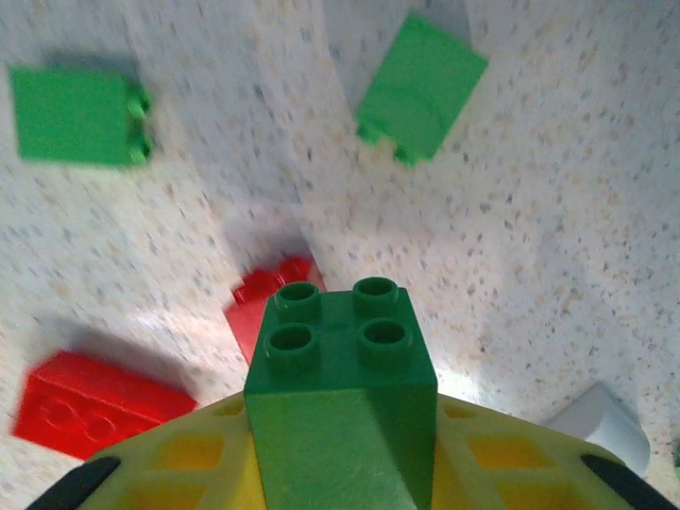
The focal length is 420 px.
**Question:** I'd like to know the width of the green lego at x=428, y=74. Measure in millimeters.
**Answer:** about 31 mm

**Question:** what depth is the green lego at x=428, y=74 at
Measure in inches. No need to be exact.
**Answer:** about 5 in

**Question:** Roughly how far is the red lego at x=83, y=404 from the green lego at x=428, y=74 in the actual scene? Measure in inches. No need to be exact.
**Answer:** about 7 in

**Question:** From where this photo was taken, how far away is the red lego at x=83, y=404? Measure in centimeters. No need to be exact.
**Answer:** about 16 cm

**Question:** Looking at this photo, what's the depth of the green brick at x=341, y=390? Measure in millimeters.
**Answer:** about 66 mm

